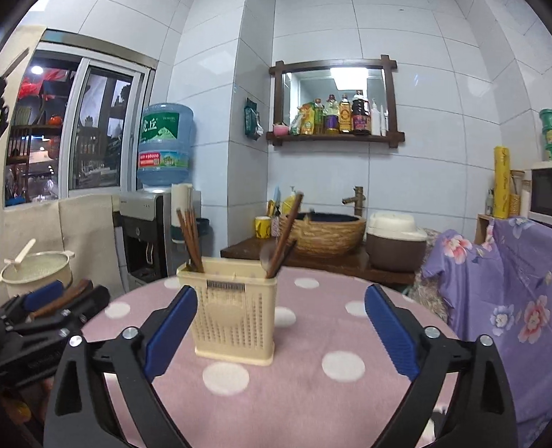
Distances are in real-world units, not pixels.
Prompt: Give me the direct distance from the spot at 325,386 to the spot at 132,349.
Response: Around 11.6 in

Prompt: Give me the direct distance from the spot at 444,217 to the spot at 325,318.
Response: Around 39.0 in

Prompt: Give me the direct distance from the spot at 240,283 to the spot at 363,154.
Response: Around 41.8 in

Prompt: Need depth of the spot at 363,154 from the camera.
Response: Around 42.8 in

